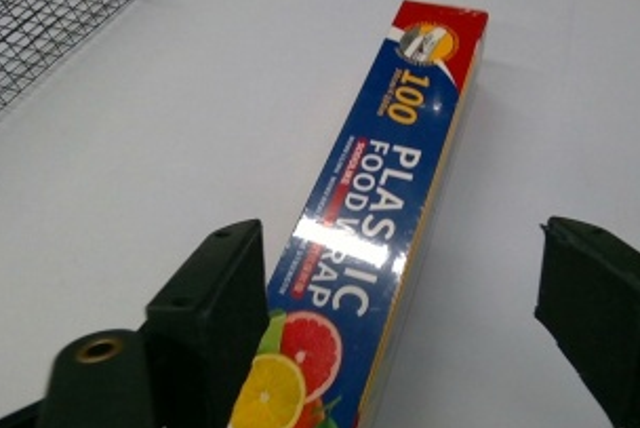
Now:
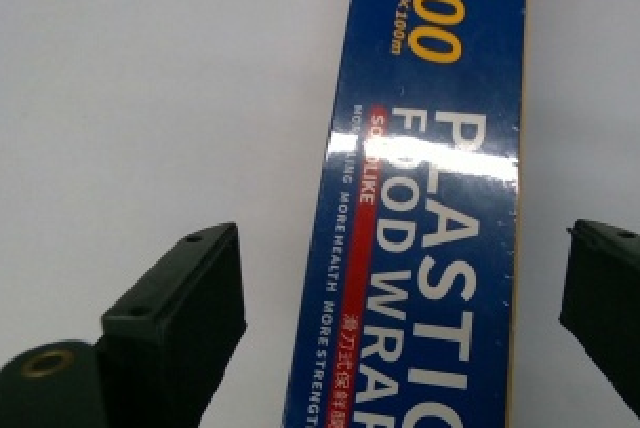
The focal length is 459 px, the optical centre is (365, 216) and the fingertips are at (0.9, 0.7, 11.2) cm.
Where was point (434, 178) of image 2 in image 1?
[385, 177]
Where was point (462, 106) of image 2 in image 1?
[409, 144]
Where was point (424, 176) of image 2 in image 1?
[379, 175]
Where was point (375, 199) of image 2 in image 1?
[349, 182]
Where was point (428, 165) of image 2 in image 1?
[383, 171]
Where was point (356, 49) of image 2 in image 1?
[358, 109]
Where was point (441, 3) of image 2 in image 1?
[410, 94]
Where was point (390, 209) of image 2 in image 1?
[356, 189]
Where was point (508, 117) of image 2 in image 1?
[434, 152]
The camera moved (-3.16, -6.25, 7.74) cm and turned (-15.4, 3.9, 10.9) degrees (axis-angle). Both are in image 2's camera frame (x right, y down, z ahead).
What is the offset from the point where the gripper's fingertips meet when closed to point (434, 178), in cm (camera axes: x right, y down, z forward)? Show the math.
Match in image 1: (385, 177)
Lens distortion: small
Corrected for the turn = (385, 177) rotated by (15.4, -3.9, -10.9) degrees = (334, 47)
Disparity in y = 47 - 178 = -131 px
Pixels from centre = 47 - 216 = -169 px
Depth = (focal length * move down - pixels from centre * move ahead) / disparity = (459 * (-6.25) - (-169) * 7.74) / (-131) = (-2868.75 - (-1308.06)) / (-131) = -1560.69 / (-131) = 11.9 cm
Right of the camera = (x - centre x) * depth / focal length = (434 - 365) * 11.9 / 459 = 1.8 cm
Down from the camera = (y - centre y) * depth / focal length = (178 - 216) * 11.9 / 459 = -1.0 cm
Offset = (right, down, depth) - fingertips = (1.8, -1.0, 11.9) - (0.9, 0.7, 11.2) = (0.9, -1.7, 0.7) cm
Is that point where the fingertips would close? maybe
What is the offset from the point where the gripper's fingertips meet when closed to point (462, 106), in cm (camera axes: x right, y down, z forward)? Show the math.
Match in image 1: (409, 144)
Lens distortion: small
Corrected for the turn = (409, 144) rotated by (15.4, -3.9, -10.9) degrees = (352, 5)
Disparity in x = 352 - 462 = -110 px
Pixels from centre = 352 - 365 = -13 px
Depth = (focal length * move right - pixels from centre * move ahead) / disparity = (459 * (-3.16) - (-13) * 7.74) / (-110) = (-1450.44 - (-100.62)) / (-110) = -1349.82 / (-110) = 12.3 cm
Right of the camera = (x - centre x) * depth / focal length = (462 - 365) * 12.3 / 459 = 2.6 cm
Down from the camera = (y - centre y) * depth / focal length = (106 - 216) * 12.3 / 459 = -2.9 cm
Offset = (right, down, depth) - fingertips = (2.6, -2.9, 12.3) - (0.9, 0.7, 11.2) = (1.7, -3.6, 1.1) cm
Is that point where the fingertips would close? no
